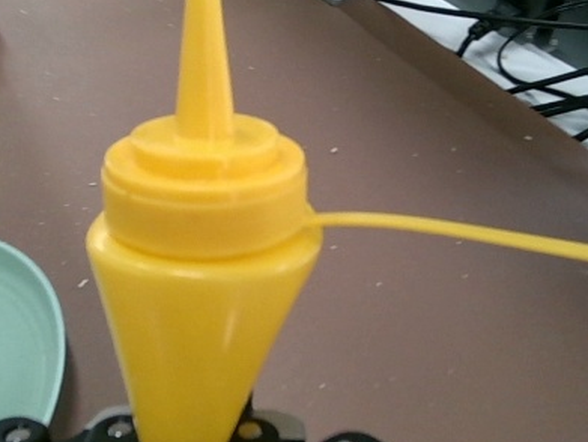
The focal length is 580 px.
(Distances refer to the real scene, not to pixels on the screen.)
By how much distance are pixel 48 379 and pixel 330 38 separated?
0.358 metres

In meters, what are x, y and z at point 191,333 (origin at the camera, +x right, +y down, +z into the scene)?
(-0.017, 0.019, 0.099)

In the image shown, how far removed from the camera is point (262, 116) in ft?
1.458

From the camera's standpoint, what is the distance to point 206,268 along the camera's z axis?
3.78 inches

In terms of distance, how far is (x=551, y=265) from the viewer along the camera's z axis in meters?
0.360

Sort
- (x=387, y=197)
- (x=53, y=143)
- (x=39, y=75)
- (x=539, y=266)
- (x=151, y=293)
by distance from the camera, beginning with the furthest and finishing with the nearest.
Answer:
(x=39, y=75)
(x=53, y=143)
(x=387, y=197)
(x=539, y=266)
(x=151, y=293)

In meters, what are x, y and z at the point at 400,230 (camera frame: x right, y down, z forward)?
(0.067, 0.006, 0.376)

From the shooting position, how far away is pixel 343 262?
362 mm

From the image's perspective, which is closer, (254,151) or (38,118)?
(254,151)

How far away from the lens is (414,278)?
35.4 cm

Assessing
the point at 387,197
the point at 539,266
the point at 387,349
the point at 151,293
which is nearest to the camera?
the point at 151,293

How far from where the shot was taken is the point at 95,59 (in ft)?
1.622

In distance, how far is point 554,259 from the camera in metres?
0.362

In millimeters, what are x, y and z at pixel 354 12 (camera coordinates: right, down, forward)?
(56, -193, 531)

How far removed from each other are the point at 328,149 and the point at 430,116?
0.085m

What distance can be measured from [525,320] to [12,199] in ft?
1.111

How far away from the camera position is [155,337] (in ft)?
0.325

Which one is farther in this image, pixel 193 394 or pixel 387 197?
pixel 387 197

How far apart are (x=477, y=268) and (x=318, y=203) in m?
0.106

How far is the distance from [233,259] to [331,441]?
1.74 inches

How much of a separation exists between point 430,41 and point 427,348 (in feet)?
0.942

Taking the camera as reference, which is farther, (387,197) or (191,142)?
(387,197)

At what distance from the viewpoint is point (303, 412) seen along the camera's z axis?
305mm
